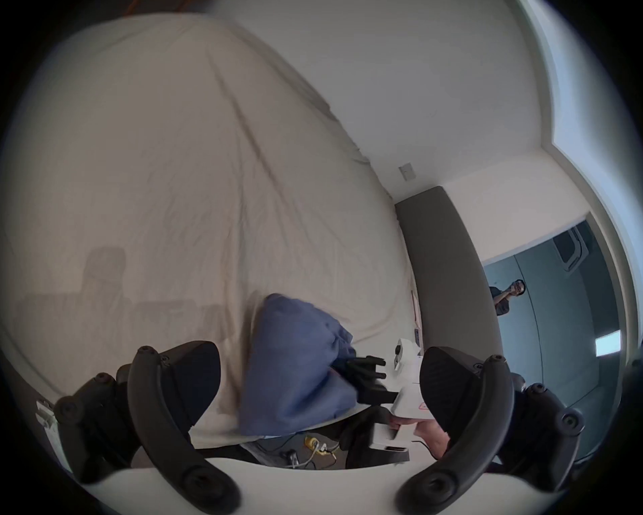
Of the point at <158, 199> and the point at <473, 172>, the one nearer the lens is the point at <158, 199>.
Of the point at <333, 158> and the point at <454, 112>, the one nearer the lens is the point at <333, 158>.
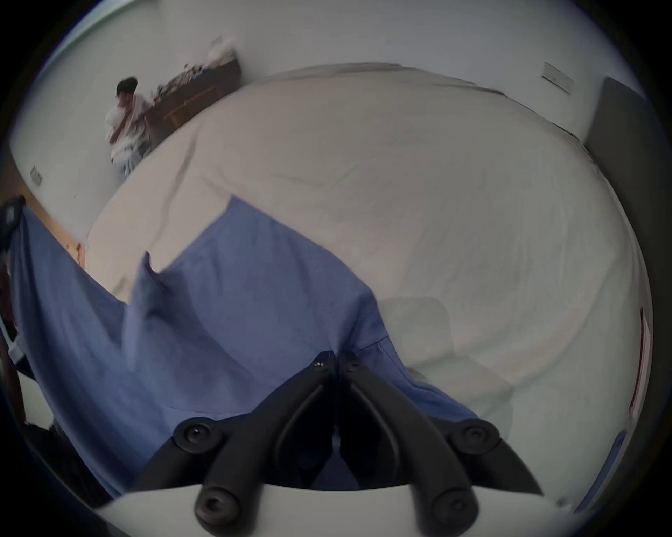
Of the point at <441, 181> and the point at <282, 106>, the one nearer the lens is the point at <441, 181>.
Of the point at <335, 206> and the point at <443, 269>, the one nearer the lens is the point at <443, 269>.
